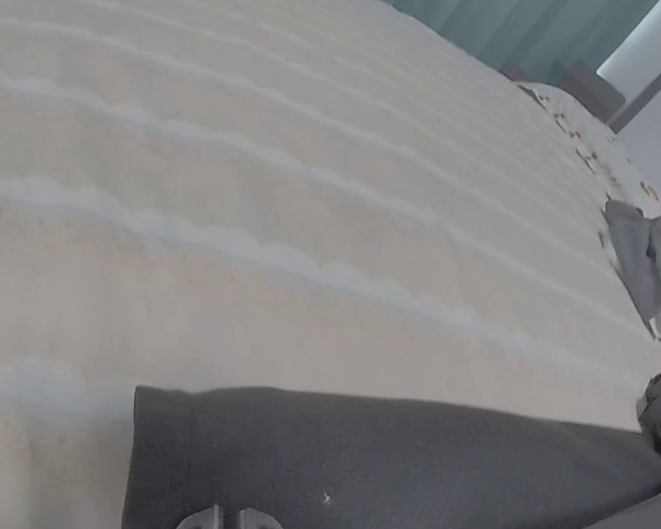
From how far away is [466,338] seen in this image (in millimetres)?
218

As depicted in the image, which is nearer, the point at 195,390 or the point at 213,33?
the point at 195,390

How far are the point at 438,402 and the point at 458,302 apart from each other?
0.080m

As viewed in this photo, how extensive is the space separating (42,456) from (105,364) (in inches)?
1.36

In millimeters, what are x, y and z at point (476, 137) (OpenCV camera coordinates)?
(191, -163, 499)

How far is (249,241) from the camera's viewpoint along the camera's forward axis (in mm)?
171

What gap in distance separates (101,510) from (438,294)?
0.655 feet

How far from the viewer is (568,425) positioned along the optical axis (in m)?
0.224

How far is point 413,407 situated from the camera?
154mm

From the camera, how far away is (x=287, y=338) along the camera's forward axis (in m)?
0.150

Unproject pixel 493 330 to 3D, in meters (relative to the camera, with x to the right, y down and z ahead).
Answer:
(0.102, 0.038, 0.240)

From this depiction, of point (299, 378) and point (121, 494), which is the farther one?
point (299, 378)

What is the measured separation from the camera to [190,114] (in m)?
0.211

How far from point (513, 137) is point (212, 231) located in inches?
25.12

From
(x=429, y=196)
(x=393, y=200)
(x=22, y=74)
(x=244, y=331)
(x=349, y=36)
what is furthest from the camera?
(x=349, y=36)

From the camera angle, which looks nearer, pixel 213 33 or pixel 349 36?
pixel 213 33

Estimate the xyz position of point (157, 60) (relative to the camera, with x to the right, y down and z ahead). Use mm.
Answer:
(-109, -143, 235)

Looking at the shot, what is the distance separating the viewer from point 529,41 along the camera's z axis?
1.527 m

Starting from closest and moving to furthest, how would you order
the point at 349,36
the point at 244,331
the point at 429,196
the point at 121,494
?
the point at 121,494 < the point at 244,331 < the point at 429,196 < the point at 349,36

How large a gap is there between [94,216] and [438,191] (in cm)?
25.8

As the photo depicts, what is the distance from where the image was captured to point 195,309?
13.5cm

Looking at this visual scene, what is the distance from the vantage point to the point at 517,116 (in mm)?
832

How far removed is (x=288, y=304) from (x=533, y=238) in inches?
12.60
